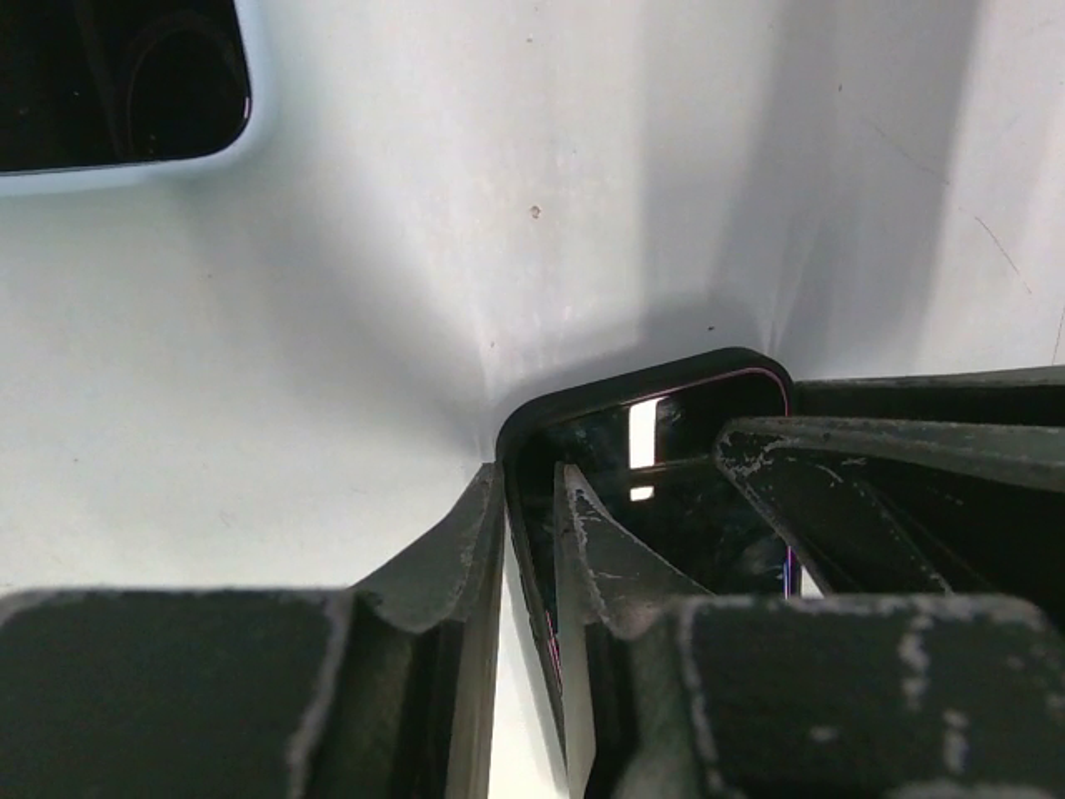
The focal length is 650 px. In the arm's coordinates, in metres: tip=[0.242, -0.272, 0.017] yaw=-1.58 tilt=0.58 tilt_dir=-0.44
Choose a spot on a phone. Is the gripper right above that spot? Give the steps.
Phone: at (120, 90)
Spot straight below the gripper: (526, 475)
Error right in the image ≈ -0.069 m
Error up in the image ≈ 0.080 m
Image right, in the arm's axes = (cos(yaw), sin(yaw)) = (cos(-1.58), sin(-1.58)) = (-0.009, -1.000)
Image up, in the arm's axes = (-sin(yaw), cos(yaw)) = (1.000, -0.009)
Move = error right × image right + error up × image up = -0.069 × (-0.009, -1.000) + 0.080 × (1.000, -0.009) = (0.081, 0.068) m
New position = tip + move = (0.242, -0.272) + (0.081, 0.068) = (0.323, -0.204) m
Length of the move = √(0.081² + 0.068²) = 0.106 m
Lined up (within 0.02 m)? 0.106 ≥ 0.02, so no
